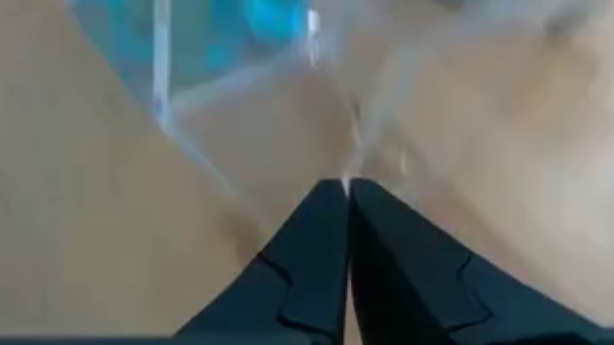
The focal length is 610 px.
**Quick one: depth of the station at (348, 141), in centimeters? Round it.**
18 centimeters

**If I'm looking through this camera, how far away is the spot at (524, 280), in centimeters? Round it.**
17 centimeters

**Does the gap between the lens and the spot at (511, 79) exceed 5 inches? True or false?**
true

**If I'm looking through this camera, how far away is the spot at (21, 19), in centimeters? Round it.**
18 centimeters

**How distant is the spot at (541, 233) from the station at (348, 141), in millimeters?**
61 millimeters

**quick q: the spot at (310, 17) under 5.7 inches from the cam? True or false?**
false

